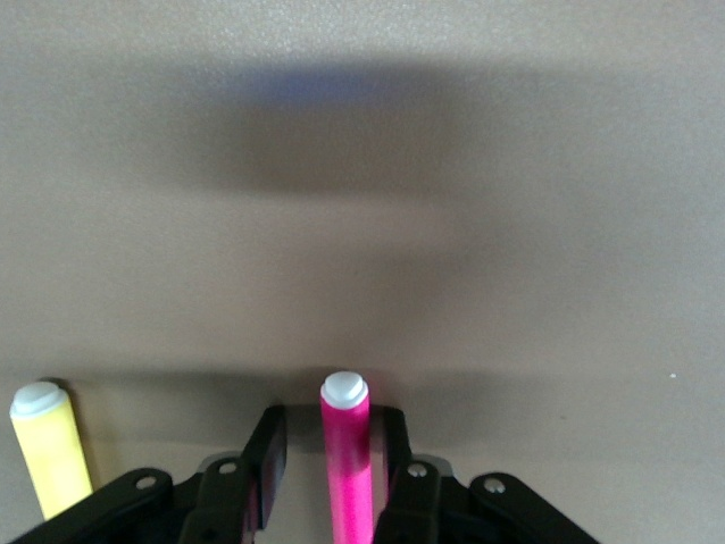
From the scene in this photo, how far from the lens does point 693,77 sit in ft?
0.372

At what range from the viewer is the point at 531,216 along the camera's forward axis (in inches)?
5.01

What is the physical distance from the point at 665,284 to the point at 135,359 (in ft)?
0.564

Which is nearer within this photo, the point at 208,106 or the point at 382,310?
the point at 208,106

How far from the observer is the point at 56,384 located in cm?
15.0

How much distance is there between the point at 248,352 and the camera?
0.475ft

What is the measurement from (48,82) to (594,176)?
0.491 ft

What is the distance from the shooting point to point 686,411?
0.153 meters

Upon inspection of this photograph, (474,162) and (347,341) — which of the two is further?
(347,341)

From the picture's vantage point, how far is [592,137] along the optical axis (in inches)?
4.69

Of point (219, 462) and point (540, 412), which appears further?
point (540, 412)

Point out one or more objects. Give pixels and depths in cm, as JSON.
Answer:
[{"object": "yellow pen", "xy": [51, 449], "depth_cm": 14.7}, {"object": "magenta pen", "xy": [346, 454], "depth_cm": 14.4}]

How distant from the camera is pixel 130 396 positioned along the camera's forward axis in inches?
5.97

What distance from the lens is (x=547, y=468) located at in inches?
6.41

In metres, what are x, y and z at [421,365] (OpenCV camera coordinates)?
(0.019, 0.031, 0.146)

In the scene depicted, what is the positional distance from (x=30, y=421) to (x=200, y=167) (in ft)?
0.331

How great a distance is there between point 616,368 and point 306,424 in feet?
0.355

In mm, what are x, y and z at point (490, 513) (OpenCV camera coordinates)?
(30, 56, 101)
